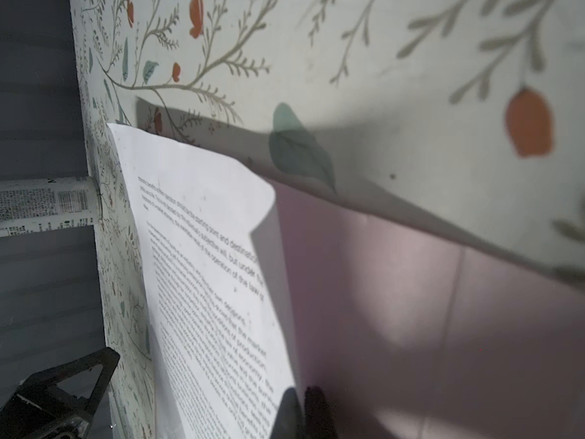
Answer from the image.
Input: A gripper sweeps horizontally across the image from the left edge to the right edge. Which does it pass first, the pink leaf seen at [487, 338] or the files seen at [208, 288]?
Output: the files
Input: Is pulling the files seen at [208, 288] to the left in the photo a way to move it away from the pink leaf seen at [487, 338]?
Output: yes
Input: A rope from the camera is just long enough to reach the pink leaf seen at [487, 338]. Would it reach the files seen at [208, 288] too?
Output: no
